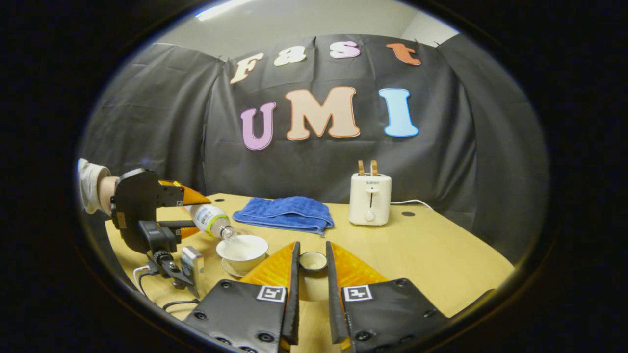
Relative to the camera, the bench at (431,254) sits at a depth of 23.5 cm.
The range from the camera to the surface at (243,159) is 91.6 cm.
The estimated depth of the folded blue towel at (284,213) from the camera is 46.5 cm.
